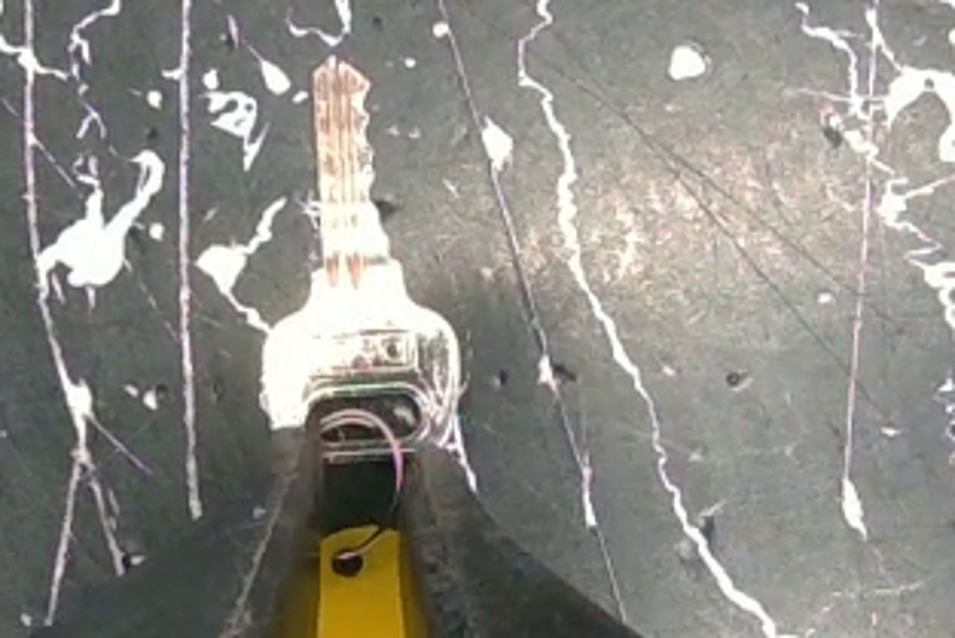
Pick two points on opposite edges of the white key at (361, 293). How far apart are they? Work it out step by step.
Physical span ≈ 5.0 cm
Opposite edges: (361, 74), (361, 456)
Apparent span = 456 - 74 = 382 px
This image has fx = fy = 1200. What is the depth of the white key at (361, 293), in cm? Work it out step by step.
Distance from the camera = focal length * physical span / apparent span = 1200 * 5.0 / 382 = 15.7 cm
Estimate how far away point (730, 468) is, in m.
0.154
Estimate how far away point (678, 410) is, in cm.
15.5
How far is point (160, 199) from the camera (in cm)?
16.2
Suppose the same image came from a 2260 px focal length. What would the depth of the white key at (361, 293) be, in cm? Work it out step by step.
Distance from the camera = focal length * physical span / apparent span = 2260 * 5.0 / 382 = 29.6 cm
